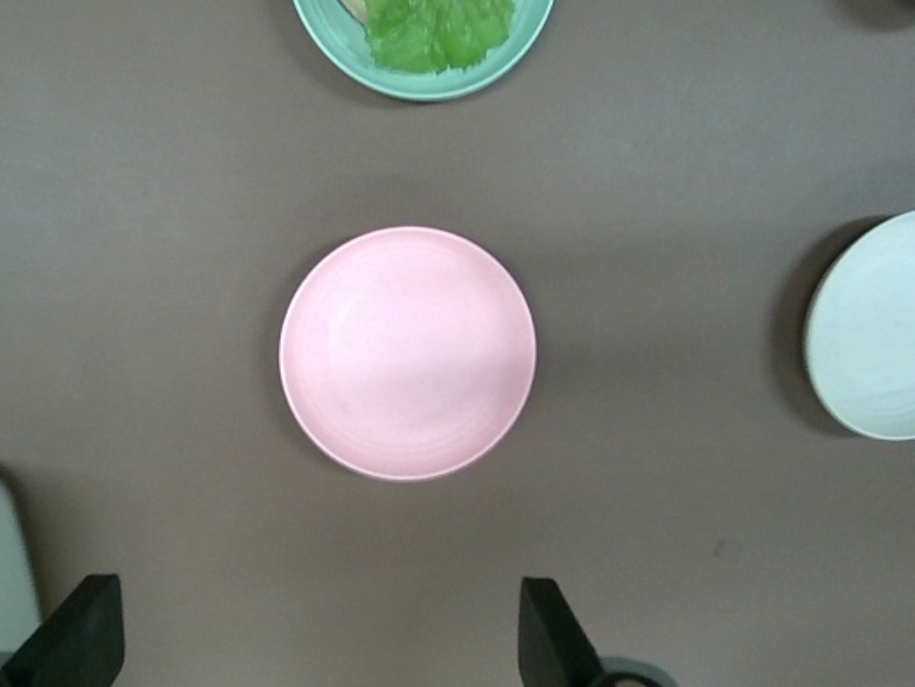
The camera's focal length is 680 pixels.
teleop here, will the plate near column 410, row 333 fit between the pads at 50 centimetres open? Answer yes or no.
yes
